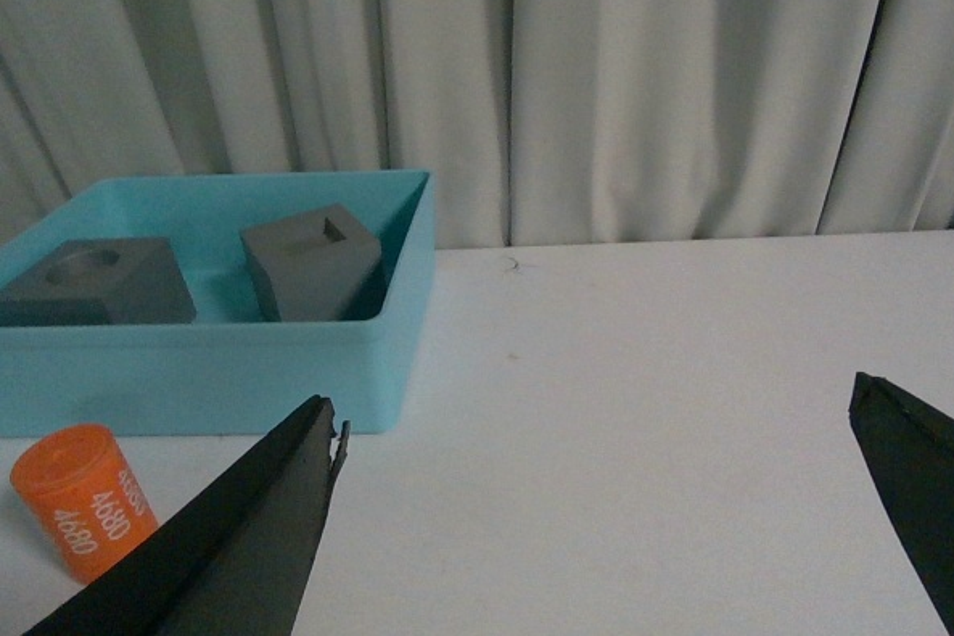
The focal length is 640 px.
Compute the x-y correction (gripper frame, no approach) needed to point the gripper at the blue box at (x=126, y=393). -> Left 27 centimeters, then down 22 centimeters.
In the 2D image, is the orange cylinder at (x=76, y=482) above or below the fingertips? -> Below.
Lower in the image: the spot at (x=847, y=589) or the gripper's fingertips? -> The spot at (x=847, y=589).
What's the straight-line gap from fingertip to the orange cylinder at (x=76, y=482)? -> About 33 centimeters.
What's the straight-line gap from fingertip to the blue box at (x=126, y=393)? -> About 42 centimeters.
